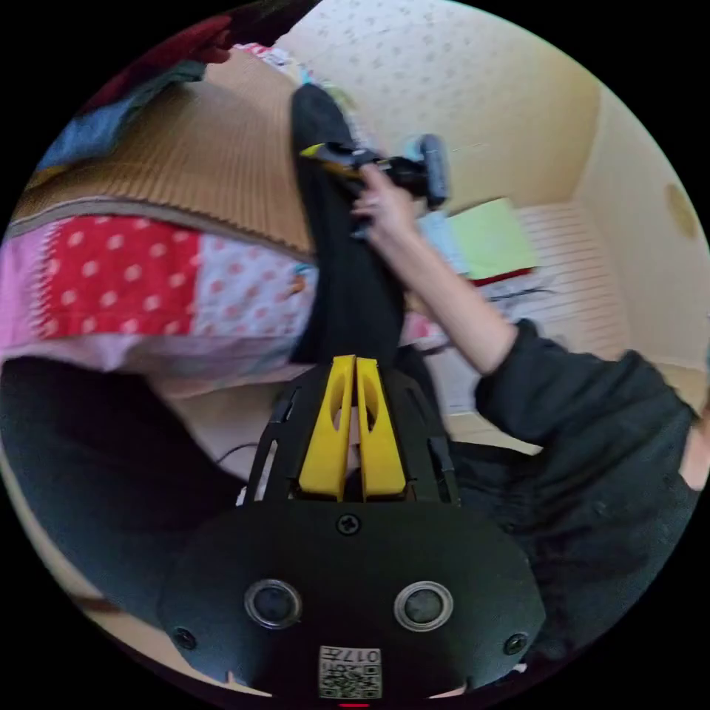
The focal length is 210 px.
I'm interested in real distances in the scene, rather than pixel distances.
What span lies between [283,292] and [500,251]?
250.0 cm

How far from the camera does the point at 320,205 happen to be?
22.0 centimetres

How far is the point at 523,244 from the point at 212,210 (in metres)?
2.640

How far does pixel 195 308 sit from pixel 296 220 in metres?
0.144

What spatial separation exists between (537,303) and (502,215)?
1.063 metres

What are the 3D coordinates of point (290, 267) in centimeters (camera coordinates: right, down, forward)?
(-6.6, -9.0, 17.9)

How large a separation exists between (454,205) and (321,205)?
97.99 inches

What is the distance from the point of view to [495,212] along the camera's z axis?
1.674 meters

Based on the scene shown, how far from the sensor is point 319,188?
220 mm

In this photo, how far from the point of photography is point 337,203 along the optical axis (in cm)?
23.5

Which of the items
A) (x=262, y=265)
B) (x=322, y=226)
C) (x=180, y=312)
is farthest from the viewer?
(x=322, y=226)

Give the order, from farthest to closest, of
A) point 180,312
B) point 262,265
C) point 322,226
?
point 322,226 → point 262,265 → point 180,312

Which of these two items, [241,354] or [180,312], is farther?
[241,354]

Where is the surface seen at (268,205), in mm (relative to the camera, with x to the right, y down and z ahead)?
(-90, -153, 158)

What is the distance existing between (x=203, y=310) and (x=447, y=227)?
2.546 meters

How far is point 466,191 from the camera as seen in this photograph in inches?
62.63

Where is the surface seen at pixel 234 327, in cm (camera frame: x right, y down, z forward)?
(-10.6, -2.9, 15.6)

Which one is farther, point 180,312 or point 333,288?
point 333,288

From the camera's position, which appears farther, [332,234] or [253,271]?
[332,234]

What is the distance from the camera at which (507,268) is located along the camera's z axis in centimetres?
174.2

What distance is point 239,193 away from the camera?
131 mm

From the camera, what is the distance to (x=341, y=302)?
233 millimetres

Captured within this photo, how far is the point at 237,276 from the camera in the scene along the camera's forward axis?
139 millimetres
